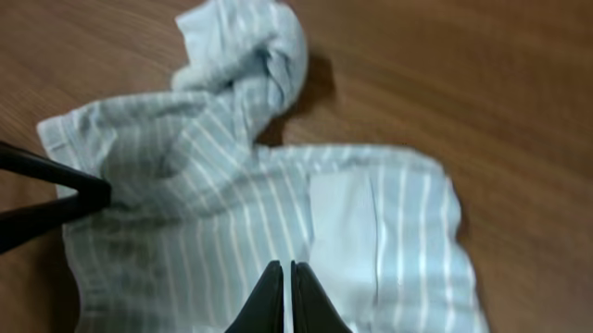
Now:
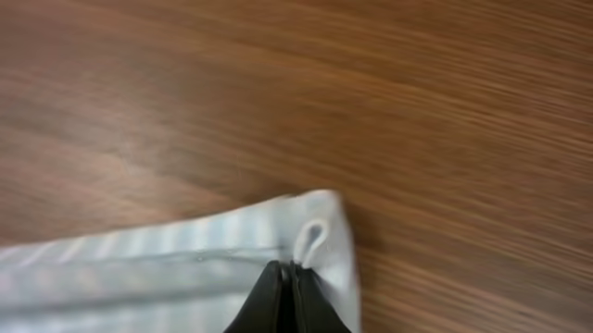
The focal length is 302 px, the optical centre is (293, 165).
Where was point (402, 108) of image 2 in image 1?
out of view
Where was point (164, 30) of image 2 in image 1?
[489, 22]
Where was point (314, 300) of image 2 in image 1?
on the gripper
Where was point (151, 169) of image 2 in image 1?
[484, 132]
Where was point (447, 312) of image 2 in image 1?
out of view
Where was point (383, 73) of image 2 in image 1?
out of view
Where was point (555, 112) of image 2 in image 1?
out of view
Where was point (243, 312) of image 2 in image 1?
on the gripper
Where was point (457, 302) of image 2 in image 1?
out of view
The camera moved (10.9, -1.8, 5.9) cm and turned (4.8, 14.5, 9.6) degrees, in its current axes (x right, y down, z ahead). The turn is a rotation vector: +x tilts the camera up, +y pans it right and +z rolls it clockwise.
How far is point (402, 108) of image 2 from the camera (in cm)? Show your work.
In image 1: out of view, so can't triangulate
Estimated depth ≈ 12.1 cm
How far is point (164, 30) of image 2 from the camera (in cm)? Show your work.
In image 1: (489, 22)
Lens distortion: small
Corrected for the turn = (489, 22) rotated by (-4.8, -14.5, -9.6) degrees = (370, 45)
Disparity in x = 370 − 164 = 206 px
Pixels from centre = 370 − 293 = 77 px
Depth = (focal length × move right − pixels from centre × move ahead) ÷ disparity = (302 × 10.9 − 77 × 5.9) ÷ 206 = (3291.8 − 454.3) ÷ 206 = 2837.5 ÷ 206 = 13.8 cm
